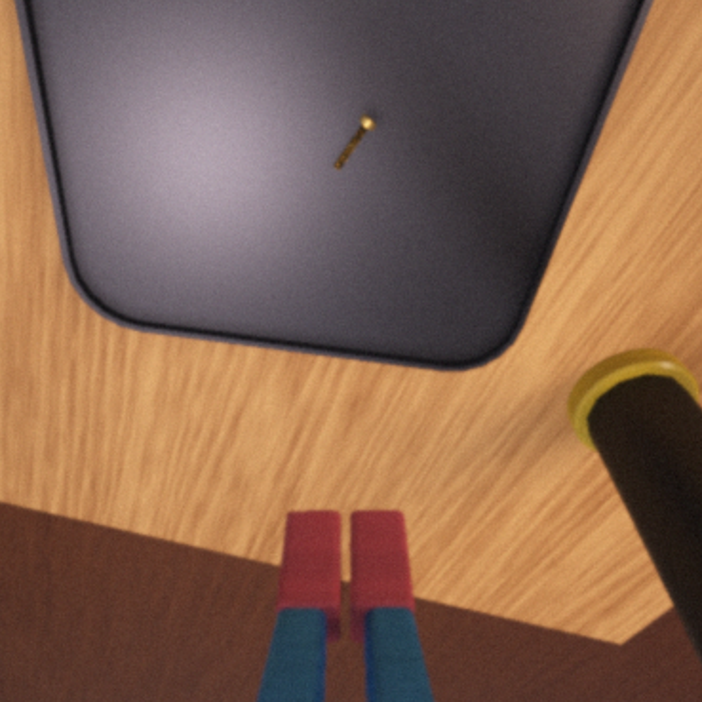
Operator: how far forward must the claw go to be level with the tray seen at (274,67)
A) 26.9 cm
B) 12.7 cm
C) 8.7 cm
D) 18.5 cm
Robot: A)
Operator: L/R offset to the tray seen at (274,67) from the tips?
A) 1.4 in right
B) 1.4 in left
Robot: B)
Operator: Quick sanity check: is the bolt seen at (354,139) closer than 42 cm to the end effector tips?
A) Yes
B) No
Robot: A)
